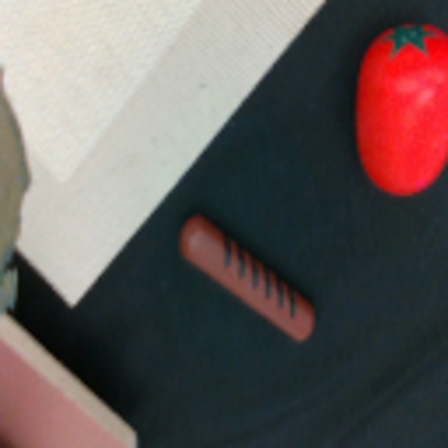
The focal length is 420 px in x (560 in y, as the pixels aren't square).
Prompt: So how far away from us is the tomato in this picture, in cm? Digits only.
Response: 24.8

Prompt: how long is the sausage
(in cm) Digits only.
Response: 11.4

